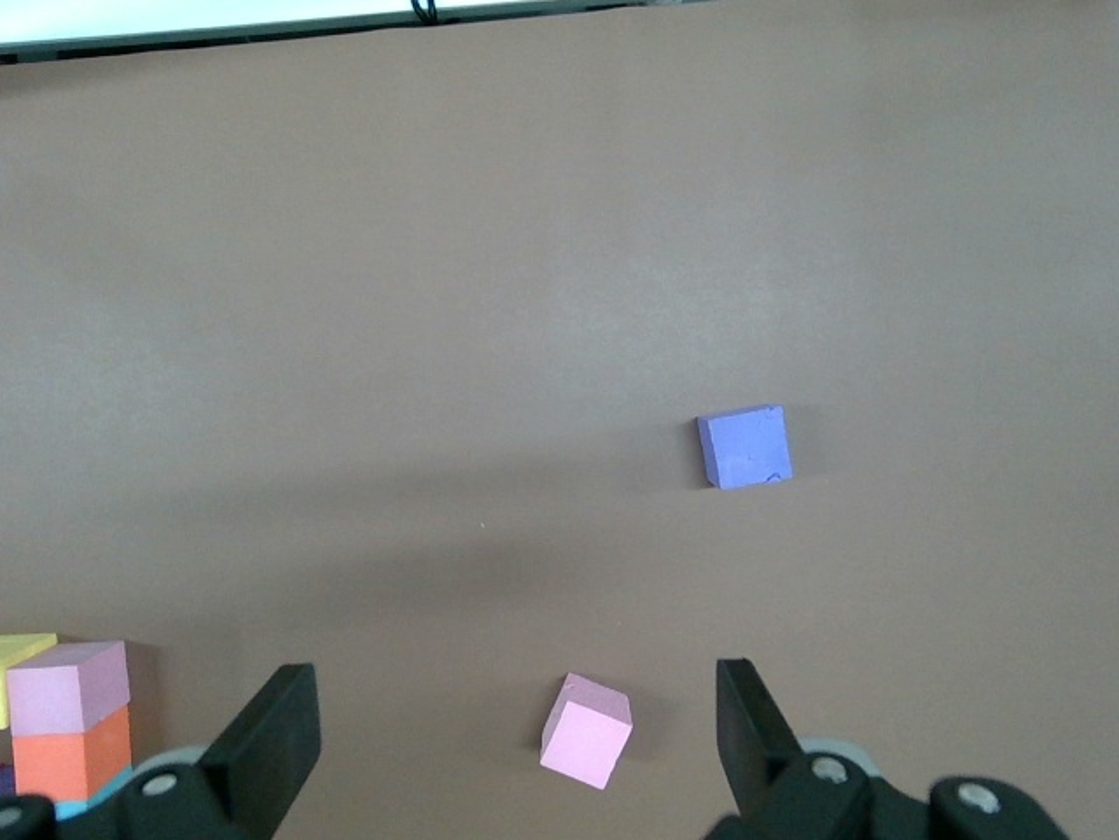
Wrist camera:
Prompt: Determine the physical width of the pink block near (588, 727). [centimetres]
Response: approx. 6.7 cm

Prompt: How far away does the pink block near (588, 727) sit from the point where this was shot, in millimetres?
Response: approx. 563 mm

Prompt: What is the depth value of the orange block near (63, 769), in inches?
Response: approx. 22.8 in

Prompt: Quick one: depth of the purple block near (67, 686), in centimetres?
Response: approx. 57.6 cm

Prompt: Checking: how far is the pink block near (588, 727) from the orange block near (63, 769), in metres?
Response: approx. 0.455 m

